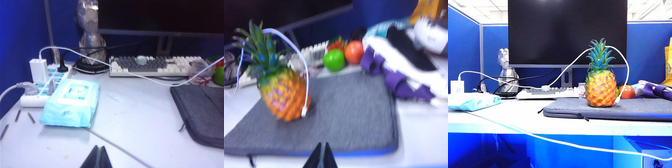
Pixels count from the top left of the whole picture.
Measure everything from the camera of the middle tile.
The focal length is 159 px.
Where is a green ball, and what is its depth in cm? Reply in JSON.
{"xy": [334, 59], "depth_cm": 54.6}
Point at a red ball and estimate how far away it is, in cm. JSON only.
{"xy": [354, 52], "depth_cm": 53.8}
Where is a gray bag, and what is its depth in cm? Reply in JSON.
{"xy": [350, 112], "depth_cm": 34.0}
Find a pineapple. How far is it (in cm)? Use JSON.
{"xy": [283, 91], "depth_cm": 34.3}
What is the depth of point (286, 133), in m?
0.348
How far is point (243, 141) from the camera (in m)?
0.366
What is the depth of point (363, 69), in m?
0.477
